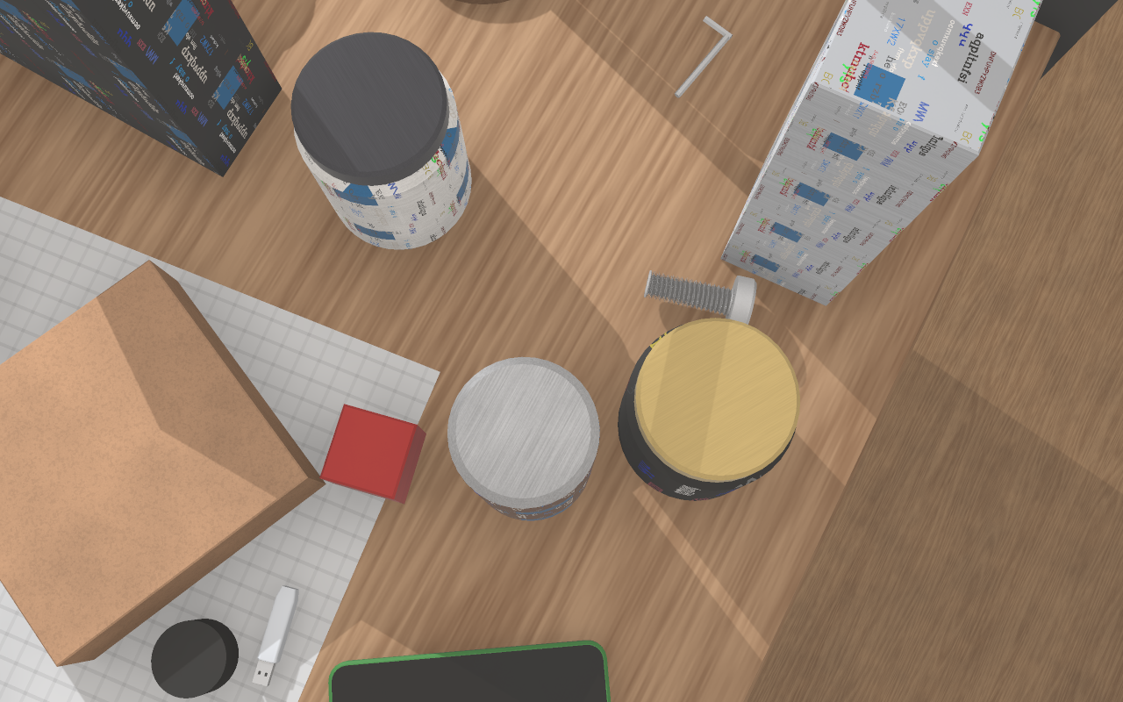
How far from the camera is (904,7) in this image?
0.385m

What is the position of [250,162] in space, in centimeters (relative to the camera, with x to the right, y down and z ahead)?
(-17.9, -10.8, 60.6)

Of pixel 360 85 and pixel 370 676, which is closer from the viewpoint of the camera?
pixel 360 85

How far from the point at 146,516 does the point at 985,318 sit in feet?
3.316

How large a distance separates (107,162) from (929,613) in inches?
37.85

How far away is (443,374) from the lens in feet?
1.907

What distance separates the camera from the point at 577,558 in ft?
1.841

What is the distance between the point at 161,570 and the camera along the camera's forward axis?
51.7 cm

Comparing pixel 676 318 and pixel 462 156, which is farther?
pixel 676 318

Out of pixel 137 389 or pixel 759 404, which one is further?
pixel 137 389

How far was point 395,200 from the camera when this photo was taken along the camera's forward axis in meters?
0.514

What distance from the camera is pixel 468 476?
0.450 metres

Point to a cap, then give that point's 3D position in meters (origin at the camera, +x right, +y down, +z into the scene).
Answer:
(194, 657), at (-0.184, 0.154, 0.530)

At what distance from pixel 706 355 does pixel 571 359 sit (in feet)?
0.387

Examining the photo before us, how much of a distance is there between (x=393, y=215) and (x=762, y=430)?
0.213 meters

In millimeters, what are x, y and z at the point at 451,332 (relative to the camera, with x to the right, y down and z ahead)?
(-61, -10, 586)

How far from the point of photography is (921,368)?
1.225 metres

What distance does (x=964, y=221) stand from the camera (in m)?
0.600
